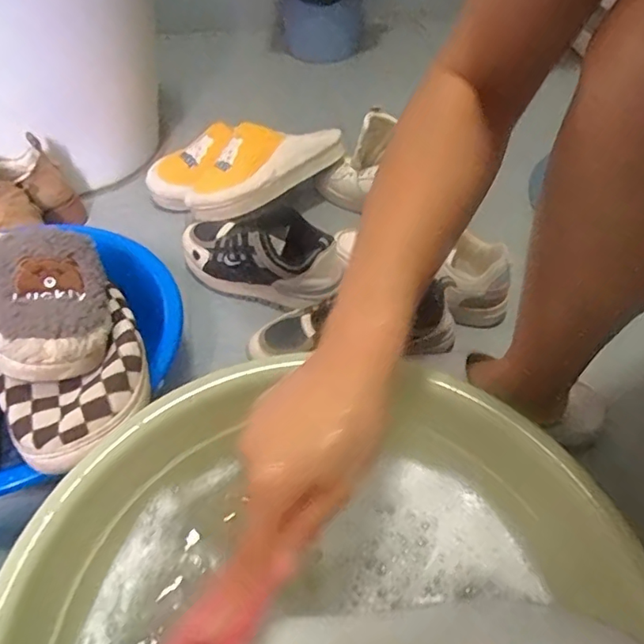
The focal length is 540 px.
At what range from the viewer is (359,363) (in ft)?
0.958

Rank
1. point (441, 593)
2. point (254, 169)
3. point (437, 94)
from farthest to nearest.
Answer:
point (254, 169)
point (441, 593)
point (437, 94)

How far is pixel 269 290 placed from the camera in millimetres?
683

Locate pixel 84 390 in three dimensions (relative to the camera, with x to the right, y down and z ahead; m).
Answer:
(-0.200, 0.058, 0.457)

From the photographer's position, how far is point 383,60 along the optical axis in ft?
4.174

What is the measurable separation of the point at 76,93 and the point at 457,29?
1.122m

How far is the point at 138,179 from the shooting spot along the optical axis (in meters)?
0.872

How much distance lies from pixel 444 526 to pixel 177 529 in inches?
8.36

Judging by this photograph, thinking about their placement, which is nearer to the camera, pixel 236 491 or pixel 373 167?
pixel 236 491

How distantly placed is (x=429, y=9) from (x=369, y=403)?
50.19 inches

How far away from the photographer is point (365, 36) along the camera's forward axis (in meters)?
1.237

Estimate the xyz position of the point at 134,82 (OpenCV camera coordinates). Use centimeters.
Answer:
(-45.6, -58.4, 132.2)

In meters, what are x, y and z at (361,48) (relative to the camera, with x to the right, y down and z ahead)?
(0.092, -0.626, 1.243)

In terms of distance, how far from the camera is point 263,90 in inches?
47.74

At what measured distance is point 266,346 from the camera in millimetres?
597

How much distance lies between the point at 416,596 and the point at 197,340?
395mm

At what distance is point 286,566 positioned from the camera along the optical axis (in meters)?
0.286

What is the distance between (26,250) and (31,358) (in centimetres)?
11.4

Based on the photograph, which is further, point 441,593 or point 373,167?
point 373,167

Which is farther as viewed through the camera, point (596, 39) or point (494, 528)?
point (494, 528)

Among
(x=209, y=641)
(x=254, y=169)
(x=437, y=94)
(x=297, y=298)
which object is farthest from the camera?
(x=254, y=169)

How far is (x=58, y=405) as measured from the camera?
1.491 feet

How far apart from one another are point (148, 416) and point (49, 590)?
0.422ft
